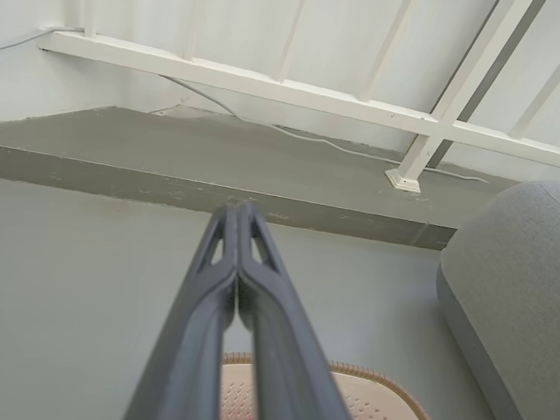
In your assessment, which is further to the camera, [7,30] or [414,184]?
[414,184]

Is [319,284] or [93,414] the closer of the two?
[93,414]

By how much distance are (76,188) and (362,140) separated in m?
0.770

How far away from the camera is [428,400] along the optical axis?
634 mm

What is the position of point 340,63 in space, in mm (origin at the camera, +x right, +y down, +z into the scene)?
(158, -387, 1024)

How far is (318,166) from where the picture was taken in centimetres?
94.5

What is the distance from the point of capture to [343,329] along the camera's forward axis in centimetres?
68.8

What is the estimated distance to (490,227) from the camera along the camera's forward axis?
2.148 feet

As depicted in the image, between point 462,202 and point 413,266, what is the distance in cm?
27.7

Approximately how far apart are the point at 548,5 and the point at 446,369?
2.859 feet

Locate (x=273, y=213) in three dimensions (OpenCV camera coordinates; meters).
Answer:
(-0.014, 0.006, 0.817)

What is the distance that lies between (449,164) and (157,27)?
2.994 feet

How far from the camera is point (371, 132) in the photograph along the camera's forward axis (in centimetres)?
110.5

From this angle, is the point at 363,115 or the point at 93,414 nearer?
the point at 93,414

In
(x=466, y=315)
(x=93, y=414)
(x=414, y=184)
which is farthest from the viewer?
(x=414, y=184)

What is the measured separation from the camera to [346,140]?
1.106 m

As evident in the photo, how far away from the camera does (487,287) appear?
24.85 inches

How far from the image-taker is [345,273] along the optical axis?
79.4cm

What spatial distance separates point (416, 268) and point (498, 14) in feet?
1.756

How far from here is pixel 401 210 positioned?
0.911 metres

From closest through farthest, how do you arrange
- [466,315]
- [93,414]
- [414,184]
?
1. [93,414]
2. [466,315]
3. [414,184]

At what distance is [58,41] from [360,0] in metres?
0.692

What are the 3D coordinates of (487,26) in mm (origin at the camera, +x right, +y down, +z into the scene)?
(413, -368, 800)
